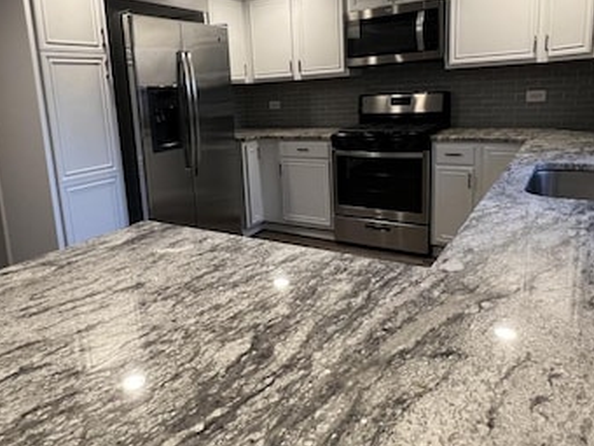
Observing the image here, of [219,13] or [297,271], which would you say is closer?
[297,271]

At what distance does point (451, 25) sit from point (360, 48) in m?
0.66

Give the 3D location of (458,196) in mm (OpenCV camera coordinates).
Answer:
(1098, -198, 3236)

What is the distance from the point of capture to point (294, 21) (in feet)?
12.4

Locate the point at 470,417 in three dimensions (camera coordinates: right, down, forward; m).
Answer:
(0.19, 0.22, 0.56)

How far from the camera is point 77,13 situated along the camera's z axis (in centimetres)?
243

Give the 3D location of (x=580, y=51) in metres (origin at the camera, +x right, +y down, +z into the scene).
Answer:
(1.71, -1.05, 2.81)

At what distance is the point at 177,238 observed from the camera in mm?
1274

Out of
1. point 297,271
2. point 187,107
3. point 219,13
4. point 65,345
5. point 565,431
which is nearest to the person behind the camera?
point 565,431

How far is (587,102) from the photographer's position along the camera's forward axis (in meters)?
3.20

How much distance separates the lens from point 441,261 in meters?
1.05

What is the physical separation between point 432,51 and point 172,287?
291 centimetres

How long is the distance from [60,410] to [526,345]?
0.65 meters

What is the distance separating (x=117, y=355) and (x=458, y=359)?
501mm

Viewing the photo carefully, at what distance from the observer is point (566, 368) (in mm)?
655

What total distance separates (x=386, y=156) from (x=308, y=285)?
102 inches

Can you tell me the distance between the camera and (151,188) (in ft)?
9.73

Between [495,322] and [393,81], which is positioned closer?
[495,322]

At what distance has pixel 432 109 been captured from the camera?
11.9ft

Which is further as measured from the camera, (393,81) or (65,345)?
(393,81)

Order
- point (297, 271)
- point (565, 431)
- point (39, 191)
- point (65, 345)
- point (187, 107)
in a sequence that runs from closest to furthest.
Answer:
point (565, 431)
point (65, 345)
point (297, 271)
point (39, 191)
point (187, 107)

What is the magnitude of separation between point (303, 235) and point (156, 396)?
11.4 feet

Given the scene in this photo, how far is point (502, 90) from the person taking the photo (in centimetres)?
346
